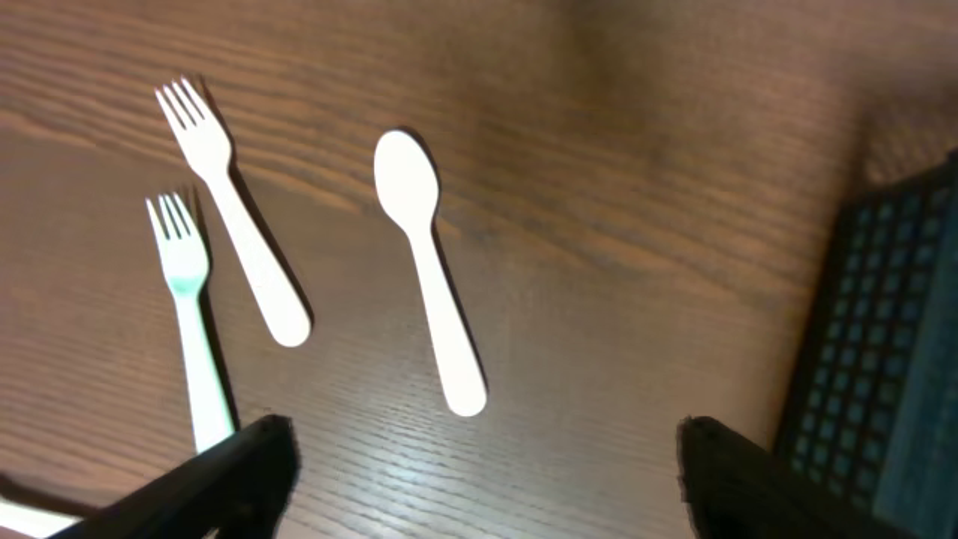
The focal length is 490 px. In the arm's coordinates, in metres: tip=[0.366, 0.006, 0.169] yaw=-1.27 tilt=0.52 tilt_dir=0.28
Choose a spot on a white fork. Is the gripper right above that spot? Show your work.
White fork: at (204, 144)
Going straight down, the gripper lands at: (476, 351)
Gap right in the image ≈ -0.157 m
Gap up in the image ≈ 0.116 m
Image right, in the arm's axes = (cos(yaw), sin(yaw)) = (cos(-1.27), sin(-1.27)) = (0.296, -0.955)
Image up, in the arm's axes = (-sin(yaw), cos(yaw)) = (0.955, 0.296)
Move = gap right × image right + gap up × image up = -0.157 × (0.296, -0.955) + 0.116 × (0.955, 0.296) = (0.064, 0.184) m
New position = tip + move = (0.366, 0.006) + (0.064, 0.184) = (0.430, 0.190) m
Distance to move = √(0.064² + 0.184²) = 0.195 m
Lined up (within 0.02 m)? 0.195 ≥ 0.02, so no
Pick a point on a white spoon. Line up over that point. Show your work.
White spoon: at (407, 181)
Going straight down, the gripper lands at: (476, 351)
Gap right in the image ≈ -0.039 m
Gap up in the image ≈ 0.094 m
Image right, in the arm's axes = (cos(yaw), sin(yaw)) = (cos(-1.27), sin(-1.27)) = (0.296, -0.955)
Image up, in the arm's axes = (-sin(yaw), cos(yaw)) = (0.955, 0.296)
Move = gap right × image right + gap up × image up = -0.039 × (0.296, -0.955) + 0.094 × (0.955, 0.296) = (0.078, 0.065) m
New position = tip + move = (0.366, 0.006) + (0.078, 0.065) = (0.444, 0.071) m
Distance to move = √(0.078² + 0.065²) = 0.102 m
Already lined up (within 0.02 m)? 0.102 ≥ 0.02, so no
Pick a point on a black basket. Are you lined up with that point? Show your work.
Black basket: at (865, 440)
Going straight down, the gripper lands at: (476, 351)
Gap right in the image ≈ 0.164 m
Gap up in the image ≈ -0.030 m
Image right, in the arm's axes = (cos(yaw), sin(yaw)) = (cos(-1.27), sin(-1.27)) = (0.296, -0.955)
Image up, in the arm's axes = (-sin(yaw), cos(yaw)) = (0.955, 0.296)
Move = gap right × image right + gap up × image up = 0.164 × (0.296, -0.955) + (-0.030) × (0.955, 0.296) = (0.020, -0.166) m
New position = tip + move = (0.366, 0.006) + (0.020, -0.166) = (0.386, -0.160) m
Distance to move = √(0.020² + (-0.166)²) = 0.167 m
Lined up (within 0.02 m)? 0.167 ≥ 0.02, so no
